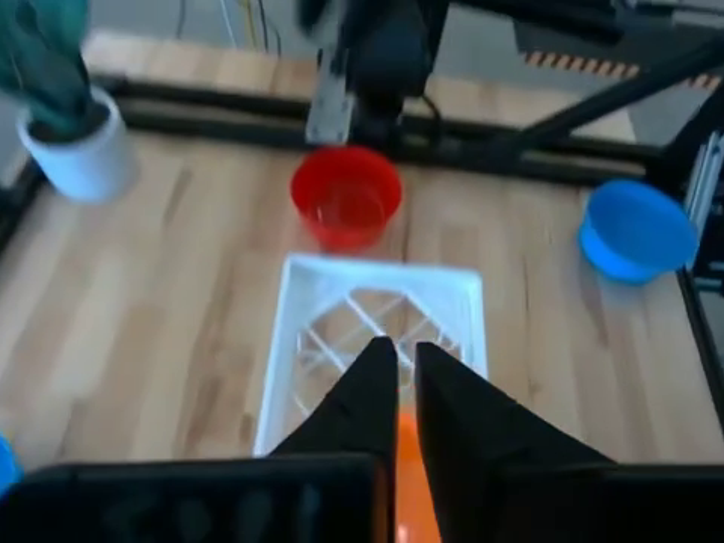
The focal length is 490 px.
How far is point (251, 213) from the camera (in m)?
0.54
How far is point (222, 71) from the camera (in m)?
0.66
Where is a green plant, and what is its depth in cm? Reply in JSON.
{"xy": [18, 36], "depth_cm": 39.9}
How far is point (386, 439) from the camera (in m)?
0.06
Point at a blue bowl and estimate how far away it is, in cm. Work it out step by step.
Pixel: (638, 234)
Opposite edges: (583, 216), (694, 253)
Size in the image = √((694 - 583)² + (253 - 216)²) = 117 px
True size ≈ 12.0 cm
Depth = focal length × true size / size in the image = 490 × 12.0 / 117 = 50.3 cm
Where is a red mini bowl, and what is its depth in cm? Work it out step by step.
Pixel: (347, 186)
Opposite edges: (325, 148), (373, 244)
Size in the image = √((373 - 325)² + (244 - 148)²) = 107 px
True size ≈ 12.2 cm
Depth = focal length × true size / size in the image = 490 × 12.2 / 107 = 55.9 cm
